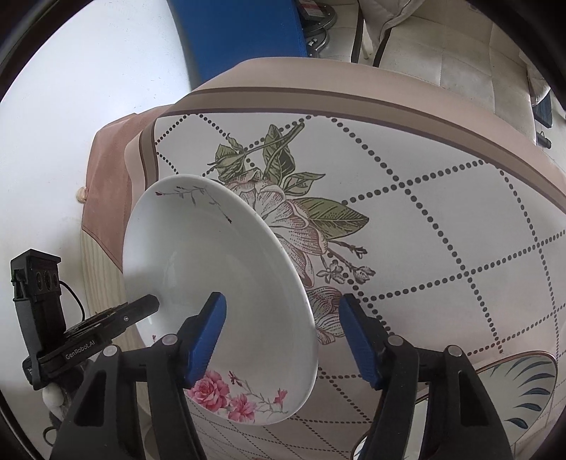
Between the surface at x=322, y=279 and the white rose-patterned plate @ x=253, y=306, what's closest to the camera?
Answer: surface at x=322, y=279
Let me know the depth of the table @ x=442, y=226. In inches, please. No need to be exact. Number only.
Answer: 4
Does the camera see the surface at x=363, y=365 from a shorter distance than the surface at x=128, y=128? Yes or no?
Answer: yes
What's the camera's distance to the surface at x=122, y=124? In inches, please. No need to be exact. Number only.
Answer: 9
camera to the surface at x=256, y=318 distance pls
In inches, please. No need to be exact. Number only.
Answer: 6
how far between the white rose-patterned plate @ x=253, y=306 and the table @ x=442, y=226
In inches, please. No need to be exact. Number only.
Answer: 5
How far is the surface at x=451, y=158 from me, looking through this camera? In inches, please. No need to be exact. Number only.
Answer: 3
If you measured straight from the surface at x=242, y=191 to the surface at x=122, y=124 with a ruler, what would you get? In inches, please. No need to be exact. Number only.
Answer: 11
